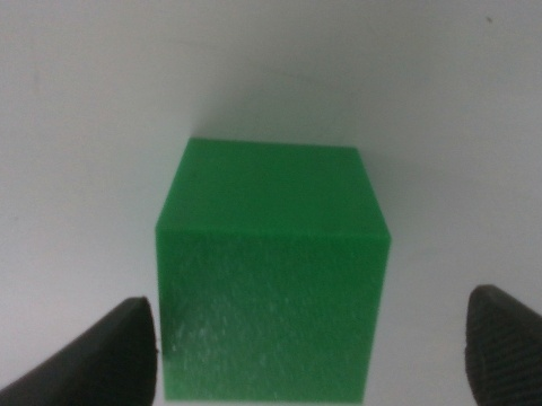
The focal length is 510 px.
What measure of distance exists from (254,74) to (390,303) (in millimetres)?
88

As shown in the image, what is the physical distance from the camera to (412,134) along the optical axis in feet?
0.48

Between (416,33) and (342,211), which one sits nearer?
(342,211)

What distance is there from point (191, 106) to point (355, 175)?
49 millimetres

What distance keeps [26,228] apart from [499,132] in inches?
5.68

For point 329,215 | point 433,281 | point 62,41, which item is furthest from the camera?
point 433,281

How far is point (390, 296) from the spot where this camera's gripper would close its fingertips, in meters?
0.06

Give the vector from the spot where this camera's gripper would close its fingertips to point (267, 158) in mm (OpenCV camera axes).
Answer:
(-12, -41, 21)

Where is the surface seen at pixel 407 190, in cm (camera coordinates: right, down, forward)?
(4.2, -0.4, 15.5)

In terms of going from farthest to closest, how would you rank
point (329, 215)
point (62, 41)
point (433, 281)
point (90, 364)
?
point (433, 281), point (62, 41), point (329, 215), point (90, 364)

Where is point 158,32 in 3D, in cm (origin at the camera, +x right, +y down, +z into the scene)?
(-2.9, -4.4, 13.5)

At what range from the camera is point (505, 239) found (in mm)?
161

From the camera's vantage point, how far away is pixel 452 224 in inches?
6.26

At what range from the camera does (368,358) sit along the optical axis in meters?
0.12

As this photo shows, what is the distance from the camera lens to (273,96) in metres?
0.14

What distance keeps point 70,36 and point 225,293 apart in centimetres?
7.9

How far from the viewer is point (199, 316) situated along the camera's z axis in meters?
0.11

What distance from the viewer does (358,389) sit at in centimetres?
12.3

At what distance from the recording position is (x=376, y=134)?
0.15 metres

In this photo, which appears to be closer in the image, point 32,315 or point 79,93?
point 79,93

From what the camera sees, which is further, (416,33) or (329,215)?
(416,33)

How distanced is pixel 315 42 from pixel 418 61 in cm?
2.9

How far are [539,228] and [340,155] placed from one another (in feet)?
0.23

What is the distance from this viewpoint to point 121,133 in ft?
0.48

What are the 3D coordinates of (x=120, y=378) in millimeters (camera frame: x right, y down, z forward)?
(-29, 34, 100)

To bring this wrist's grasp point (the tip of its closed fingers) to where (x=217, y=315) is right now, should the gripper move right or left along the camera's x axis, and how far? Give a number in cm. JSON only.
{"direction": "left", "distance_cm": 2.3}

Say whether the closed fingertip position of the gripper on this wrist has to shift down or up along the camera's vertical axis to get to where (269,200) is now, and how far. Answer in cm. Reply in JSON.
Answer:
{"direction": "up", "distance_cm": 3.0}
